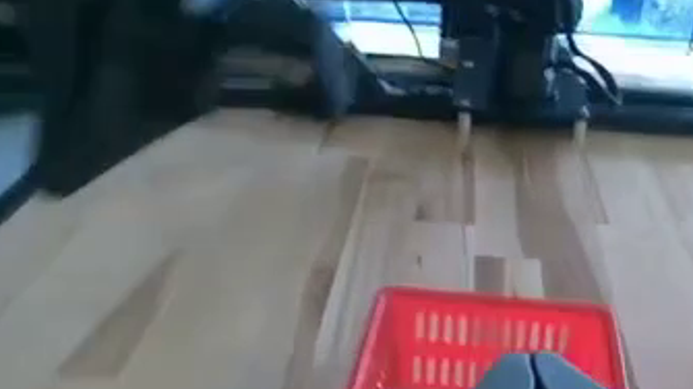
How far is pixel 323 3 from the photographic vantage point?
3.213ft

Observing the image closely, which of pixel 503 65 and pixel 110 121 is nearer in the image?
pixel 110 121

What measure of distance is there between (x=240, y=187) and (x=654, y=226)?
31.1cm

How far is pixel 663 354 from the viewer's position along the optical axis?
0.35m

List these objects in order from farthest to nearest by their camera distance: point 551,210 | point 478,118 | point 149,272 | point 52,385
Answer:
point 478,118
point 551,210
point 149,272
point 52,385

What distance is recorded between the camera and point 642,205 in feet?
1.61

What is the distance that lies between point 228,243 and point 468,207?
0.563ft

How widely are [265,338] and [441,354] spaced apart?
106mm

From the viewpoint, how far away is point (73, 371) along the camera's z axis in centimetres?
36.1

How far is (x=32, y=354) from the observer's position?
0.37 metres

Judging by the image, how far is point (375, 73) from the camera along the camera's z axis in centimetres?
64.2

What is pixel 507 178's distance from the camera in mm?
532

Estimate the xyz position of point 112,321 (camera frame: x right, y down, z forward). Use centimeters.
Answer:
(-12.7, 7.2, 39.5)

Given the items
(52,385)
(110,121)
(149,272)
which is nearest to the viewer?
(110,121)

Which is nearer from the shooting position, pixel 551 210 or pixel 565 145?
pixel 551 210

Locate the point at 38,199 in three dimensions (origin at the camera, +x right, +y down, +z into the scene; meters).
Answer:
(-0.211, 0.006, 0.517)

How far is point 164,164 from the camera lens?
1.845ft

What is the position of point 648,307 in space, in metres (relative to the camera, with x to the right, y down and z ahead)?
(0.186, 0.068, 0.383)

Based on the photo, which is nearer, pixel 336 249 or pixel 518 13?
pixel 336 249

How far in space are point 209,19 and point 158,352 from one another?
18.1 centimetres

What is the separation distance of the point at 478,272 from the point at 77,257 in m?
0.25

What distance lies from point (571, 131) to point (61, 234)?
0.42 meters

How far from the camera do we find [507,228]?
0.47 meters
